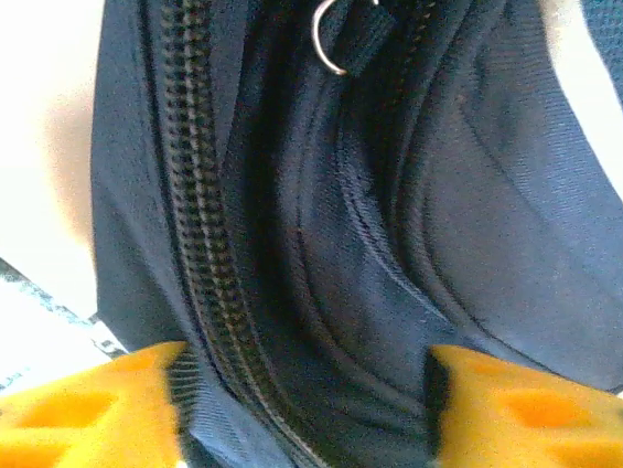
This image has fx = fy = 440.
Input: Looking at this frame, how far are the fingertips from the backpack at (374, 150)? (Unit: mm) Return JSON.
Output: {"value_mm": 50}
